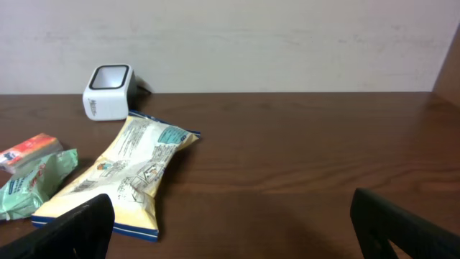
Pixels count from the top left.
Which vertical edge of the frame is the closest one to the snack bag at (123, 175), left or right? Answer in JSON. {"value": "left"}
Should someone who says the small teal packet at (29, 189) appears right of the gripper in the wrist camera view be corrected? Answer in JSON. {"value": "yes"}
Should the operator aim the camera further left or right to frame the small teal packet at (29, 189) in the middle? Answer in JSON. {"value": "left"}
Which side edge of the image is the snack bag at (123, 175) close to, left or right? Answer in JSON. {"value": "left"}
